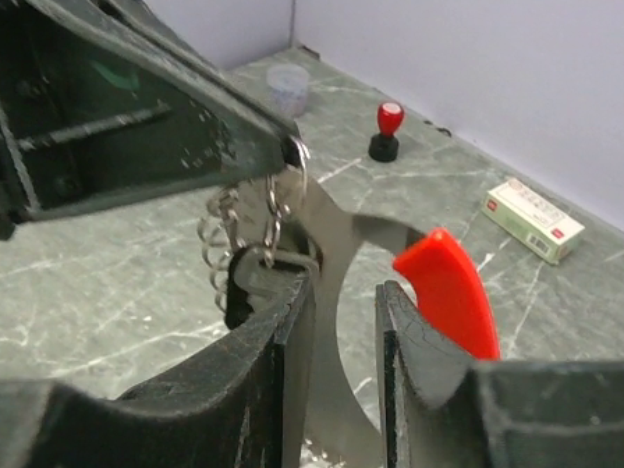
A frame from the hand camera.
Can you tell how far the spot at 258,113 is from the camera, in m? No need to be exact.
0.15 m.
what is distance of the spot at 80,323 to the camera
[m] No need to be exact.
0.53 m.
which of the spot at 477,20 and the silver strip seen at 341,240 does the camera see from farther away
The spot at 477,20.
